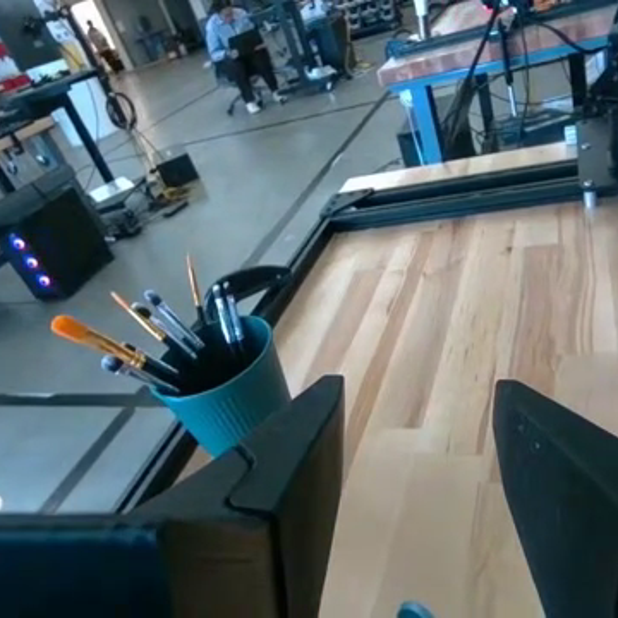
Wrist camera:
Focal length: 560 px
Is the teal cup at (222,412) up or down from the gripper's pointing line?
down
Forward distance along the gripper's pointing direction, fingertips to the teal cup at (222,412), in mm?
about 195 millimeters
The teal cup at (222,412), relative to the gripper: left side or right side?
left
